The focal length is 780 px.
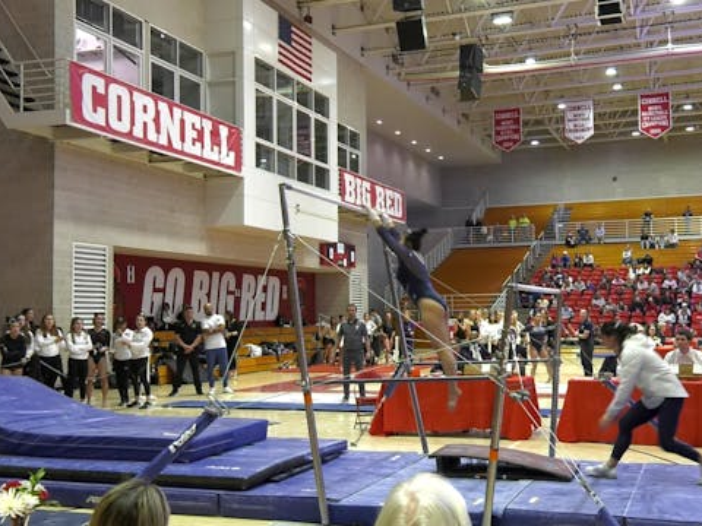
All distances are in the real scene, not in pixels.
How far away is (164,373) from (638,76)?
18.2 meters

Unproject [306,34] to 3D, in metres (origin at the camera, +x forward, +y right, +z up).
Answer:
(18.98, -1.08, 5.55)

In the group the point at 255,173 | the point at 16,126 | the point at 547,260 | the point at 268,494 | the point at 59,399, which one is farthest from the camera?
the point at 547,260

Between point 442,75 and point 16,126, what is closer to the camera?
point 16,126

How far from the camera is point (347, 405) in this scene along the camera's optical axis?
40.5 feet

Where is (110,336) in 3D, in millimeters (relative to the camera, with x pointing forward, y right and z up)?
(12924, -3922, -1206)

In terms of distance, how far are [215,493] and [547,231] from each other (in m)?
30.0

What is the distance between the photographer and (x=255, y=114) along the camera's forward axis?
1650 centimetres

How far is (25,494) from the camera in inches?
141

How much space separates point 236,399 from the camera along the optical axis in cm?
1352

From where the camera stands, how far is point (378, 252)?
31263 millimetres

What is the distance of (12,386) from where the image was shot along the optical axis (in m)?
8.50

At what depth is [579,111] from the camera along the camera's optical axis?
73.0 ft

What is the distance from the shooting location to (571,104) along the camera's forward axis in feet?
73.7

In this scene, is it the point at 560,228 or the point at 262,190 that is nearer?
the point at 262,190

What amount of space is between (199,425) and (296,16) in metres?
15.9

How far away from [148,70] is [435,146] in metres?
19.9

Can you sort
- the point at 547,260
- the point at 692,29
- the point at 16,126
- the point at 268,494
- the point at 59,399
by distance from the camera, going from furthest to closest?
the point at 547,260 > the point at 692,29 > the point at 16,126 > the point at 59,399 > the point at 268,494

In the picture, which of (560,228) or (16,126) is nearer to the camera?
(16,126)

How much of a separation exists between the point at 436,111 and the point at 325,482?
2260 centimetres

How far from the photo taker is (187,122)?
14.3m

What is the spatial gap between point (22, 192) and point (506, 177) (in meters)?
28.0

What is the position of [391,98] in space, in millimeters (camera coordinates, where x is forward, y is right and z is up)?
(25764, 1334, 5437)
